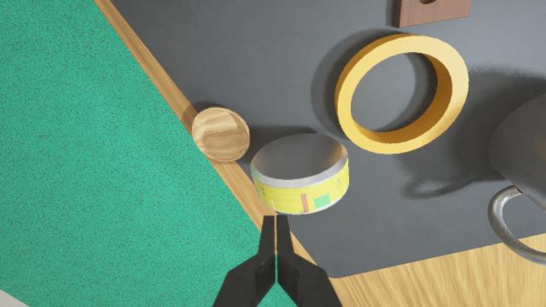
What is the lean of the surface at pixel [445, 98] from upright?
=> 0°.
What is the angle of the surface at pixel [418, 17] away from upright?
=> 90°.
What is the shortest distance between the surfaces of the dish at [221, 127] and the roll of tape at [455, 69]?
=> 8.5 cm.
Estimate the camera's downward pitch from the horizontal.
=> 58°.
